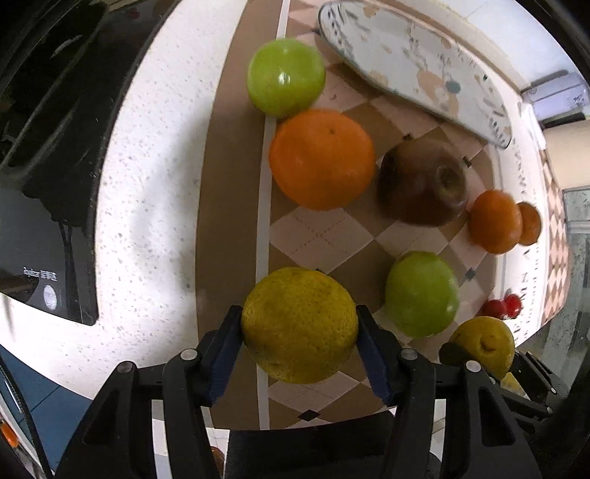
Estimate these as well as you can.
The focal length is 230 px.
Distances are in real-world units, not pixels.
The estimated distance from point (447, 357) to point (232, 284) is six inches.
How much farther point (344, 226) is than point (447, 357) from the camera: two inches.
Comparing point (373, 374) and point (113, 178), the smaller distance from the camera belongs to point (373, 374).
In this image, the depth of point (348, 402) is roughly six inches.
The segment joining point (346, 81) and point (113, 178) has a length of eight inches.
